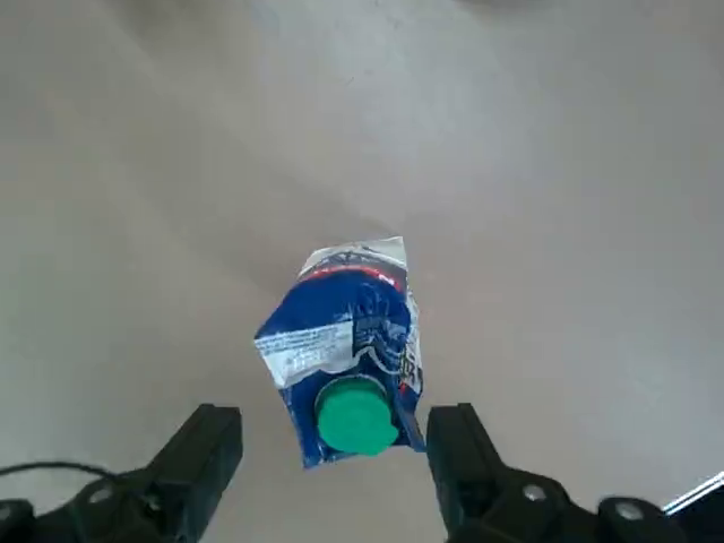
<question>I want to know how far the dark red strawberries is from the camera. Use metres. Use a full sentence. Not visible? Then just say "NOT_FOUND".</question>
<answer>NOT_FOUND</answer>
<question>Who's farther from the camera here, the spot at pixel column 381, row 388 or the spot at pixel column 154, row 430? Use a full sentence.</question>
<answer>When the spot at pixel column 381, row 388 and the spot at pixel column 154, row 430 are compared by camera distance, the farther is the spot at pixel column 154, row 430.</answer>
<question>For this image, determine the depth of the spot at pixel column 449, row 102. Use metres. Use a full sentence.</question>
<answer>In camera coordinates, the spot at pixel column 449, row 102 has a depth of 0.331 m.</answer>
